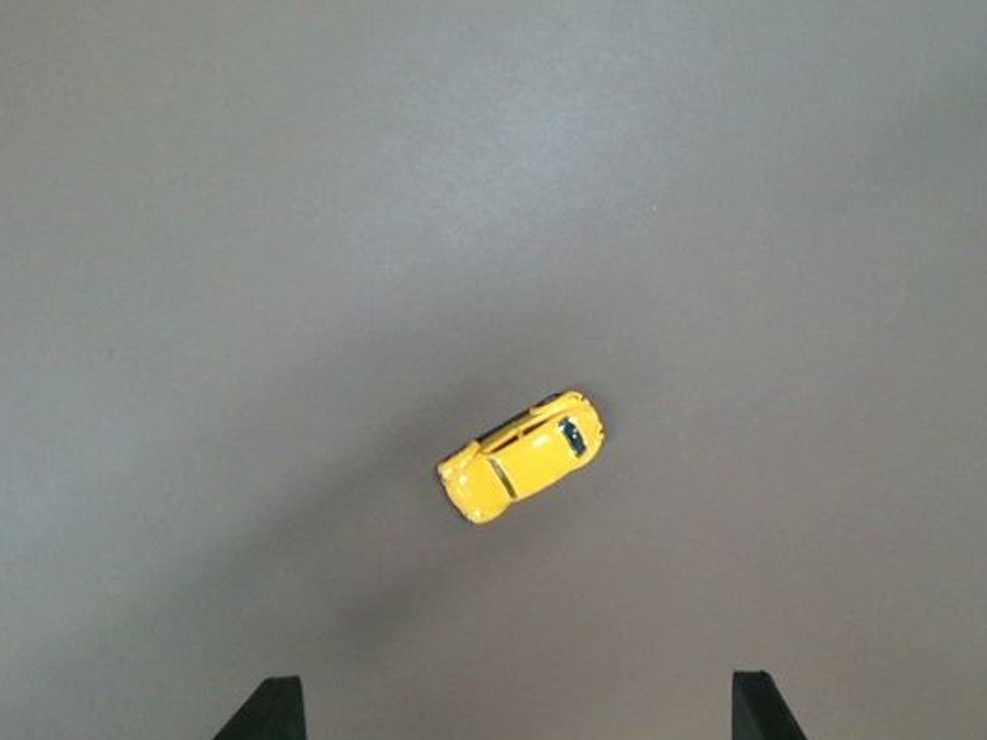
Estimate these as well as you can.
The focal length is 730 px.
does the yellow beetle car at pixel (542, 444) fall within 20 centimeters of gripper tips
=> no
